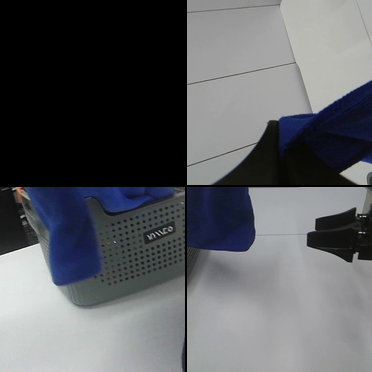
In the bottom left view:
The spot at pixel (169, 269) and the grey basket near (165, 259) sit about 15 mm from each other.
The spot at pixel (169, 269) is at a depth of 461 mm.
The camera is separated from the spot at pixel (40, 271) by 526 mm.
